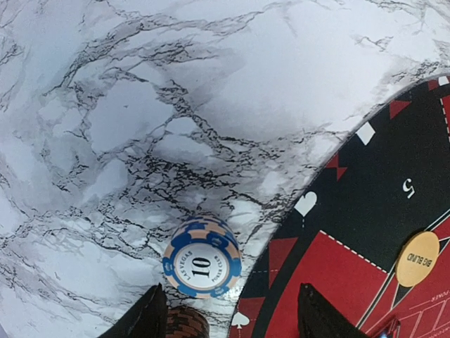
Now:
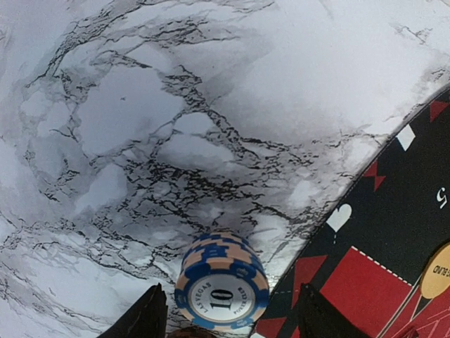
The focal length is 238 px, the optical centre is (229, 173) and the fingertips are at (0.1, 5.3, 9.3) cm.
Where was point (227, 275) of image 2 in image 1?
[205, 244]
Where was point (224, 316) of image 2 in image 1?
[204, 284]
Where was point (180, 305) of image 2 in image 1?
[167, 273]
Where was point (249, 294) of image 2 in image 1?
[224, 262]
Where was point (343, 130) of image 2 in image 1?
[306, 129]
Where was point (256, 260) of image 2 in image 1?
[231, 235]
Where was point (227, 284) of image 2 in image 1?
[205, 253]
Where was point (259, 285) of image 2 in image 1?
[232, 254]
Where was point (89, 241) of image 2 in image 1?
[94, 226]
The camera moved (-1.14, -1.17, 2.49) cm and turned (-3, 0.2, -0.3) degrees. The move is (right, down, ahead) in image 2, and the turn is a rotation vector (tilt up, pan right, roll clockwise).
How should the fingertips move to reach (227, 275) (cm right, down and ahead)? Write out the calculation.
Same point in image 1: (205, 244)
Lens distortion: too large to triangulate
Estimated depth ≈ 8.7 cm
Right of the camera ≈ -0.1 cm
Down from the camera ≈ 4.0 cm
From the fingertips = (right, down, depth) - fingertips = (-0.1, 4.0, 8.7) - (0.1, 5.3, 9.3) = (-0.2, -1.3, -0.6) cm
If I closed now, would that point be between the fingertips? maybe
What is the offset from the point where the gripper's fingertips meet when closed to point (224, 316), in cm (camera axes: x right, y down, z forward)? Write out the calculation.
Same point in image 1: (204, 284)
Lens distortion: too large to triangulate
Estimated depth ≈ 9.1 cm
Right of the camera ≈ -0.2 cm
Down from the camera ≈ 6.2 cm
From the fingertips = (right, down, depth) - fingertips = (-0.2, 6.2, 9.1) - (0.1, 5.3, 9.3) = (-0.3, 0.9, -0.2) cm
If I closed now, would that point be between the fingertips? yes
